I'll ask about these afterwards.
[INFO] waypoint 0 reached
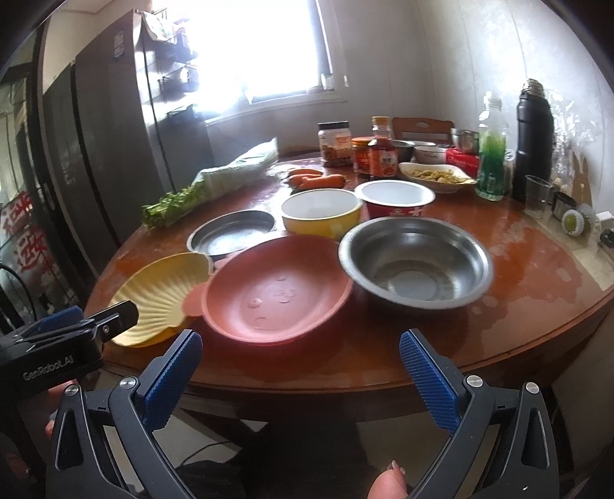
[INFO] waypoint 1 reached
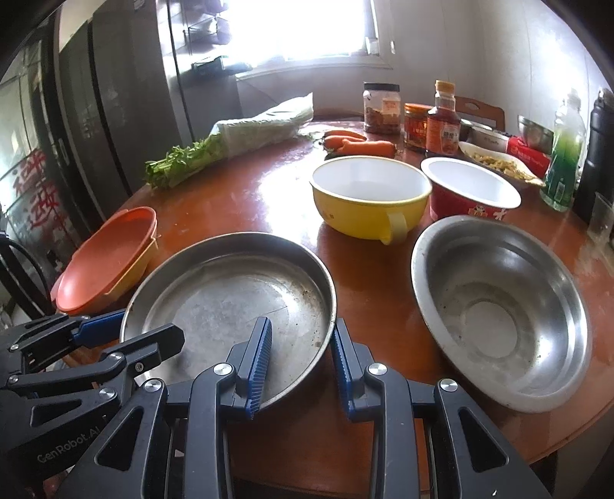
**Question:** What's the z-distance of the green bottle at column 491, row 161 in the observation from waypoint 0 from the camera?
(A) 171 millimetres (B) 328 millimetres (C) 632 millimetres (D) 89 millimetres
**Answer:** B

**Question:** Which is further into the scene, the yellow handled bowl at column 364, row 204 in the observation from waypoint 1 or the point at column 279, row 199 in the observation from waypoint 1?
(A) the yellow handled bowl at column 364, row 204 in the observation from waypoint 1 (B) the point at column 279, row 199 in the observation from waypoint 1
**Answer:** B

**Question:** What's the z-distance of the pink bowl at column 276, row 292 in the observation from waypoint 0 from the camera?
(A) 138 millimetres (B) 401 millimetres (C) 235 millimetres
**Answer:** C

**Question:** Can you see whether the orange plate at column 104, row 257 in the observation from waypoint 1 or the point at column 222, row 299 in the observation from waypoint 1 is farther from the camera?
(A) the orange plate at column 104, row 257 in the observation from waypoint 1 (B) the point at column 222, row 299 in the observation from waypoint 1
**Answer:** A

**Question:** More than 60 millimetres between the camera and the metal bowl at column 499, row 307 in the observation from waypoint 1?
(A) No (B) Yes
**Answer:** B

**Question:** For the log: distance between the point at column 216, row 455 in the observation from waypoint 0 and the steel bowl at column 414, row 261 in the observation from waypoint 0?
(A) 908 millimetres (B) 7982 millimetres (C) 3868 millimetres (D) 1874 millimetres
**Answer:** A

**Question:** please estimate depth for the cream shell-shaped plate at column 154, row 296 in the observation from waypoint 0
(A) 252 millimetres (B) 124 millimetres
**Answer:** A

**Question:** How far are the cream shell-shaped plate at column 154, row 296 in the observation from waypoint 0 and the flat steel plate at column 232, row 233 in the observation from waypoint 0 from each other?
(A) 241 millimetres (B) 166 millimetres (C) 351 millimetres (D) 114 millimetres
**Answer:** B

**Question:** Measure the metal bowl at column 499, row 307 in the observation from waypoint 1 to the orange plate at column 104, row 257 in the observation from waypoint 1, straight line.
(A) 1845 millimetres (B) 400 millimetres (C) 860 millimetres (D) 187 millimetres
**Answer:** B

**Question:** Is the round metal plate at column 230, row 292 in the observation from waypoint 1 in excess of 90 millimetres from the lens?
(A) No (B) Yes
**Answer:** B

